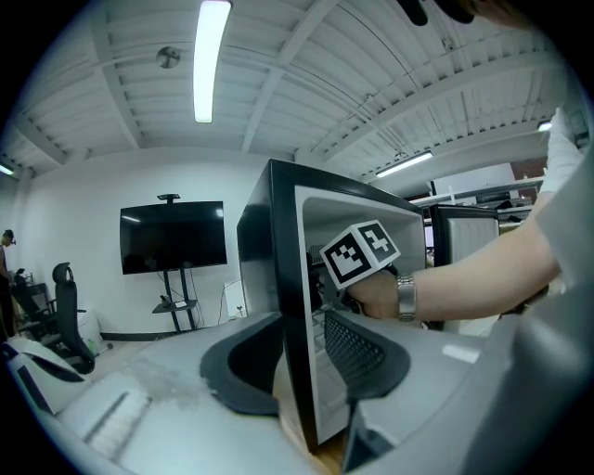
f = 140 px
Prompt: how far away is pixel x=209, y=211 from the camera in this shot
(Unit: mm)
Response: 1352

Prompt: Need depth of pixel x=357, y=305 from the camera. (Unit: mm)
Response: 196

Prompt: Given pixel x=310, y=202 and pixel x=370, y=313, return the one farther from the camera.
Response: pixel x=370, y=313

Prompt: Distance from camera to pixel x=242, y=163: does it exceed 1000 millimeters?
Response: yep

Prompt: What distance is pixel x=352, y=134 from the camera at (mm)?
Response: 1919

